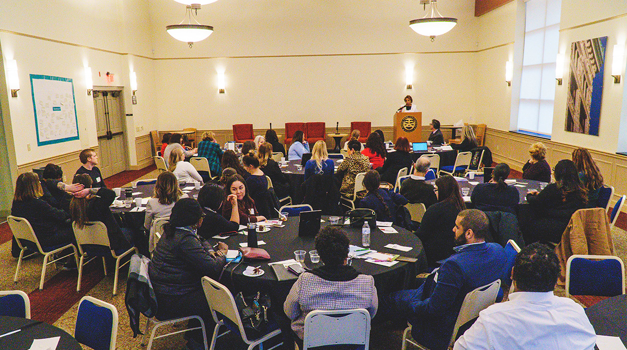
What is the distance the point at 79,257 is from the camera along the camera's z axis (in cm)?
536

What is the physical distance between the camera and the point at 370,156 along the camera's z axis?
8234 mm

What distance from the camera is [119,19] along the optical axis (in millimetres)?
11844

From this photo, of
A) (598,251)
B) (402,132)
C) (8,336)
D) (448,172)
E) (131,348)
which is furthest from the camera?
(402,132)

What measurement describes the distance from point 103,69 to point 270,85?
5156mm

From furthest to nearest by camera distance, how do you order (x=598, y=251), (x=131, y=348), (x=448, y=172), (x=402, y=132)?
(x=402, y=132)
(x=448, y=172)
(x=598, y=251)
(x=131, y=348)

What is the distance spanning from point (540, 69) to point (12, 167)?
11.7 meters

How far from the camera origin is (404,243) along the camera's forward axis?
3.80 meters

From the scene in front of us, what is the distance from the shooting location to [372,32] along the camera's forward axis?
1402cm

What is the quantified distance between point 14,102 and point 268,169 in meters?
4.74

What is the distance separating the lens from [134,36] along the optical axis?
1254 cm

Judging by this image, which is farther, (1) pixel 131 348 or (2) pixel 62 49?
(2) pixel 62 49

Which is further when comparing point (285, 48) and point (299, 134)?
point (285, 48)

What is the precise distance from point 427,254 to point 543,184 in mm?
2854

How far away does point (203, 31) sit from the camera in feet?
29.7

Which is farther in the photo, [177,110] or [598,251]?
[177,110]

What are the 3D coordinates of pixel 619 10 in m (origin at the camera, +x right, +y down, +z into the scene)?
(5.23, -2.81, 7.45)

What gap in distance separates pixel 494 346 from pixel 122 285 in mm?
4217

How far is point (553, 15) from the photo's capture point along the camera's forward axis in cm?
1012

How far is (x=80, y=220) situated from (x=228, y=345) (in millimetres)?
2173

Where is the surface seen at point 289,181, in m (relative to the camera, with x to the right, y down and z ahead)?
(-0.40, 0.10, 7.30)

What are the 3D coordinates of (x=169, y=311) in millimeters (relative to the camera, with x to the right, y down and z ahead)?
(-1081, 1018, 3264)

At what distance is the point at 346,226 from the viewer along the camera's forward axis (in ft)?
14.0
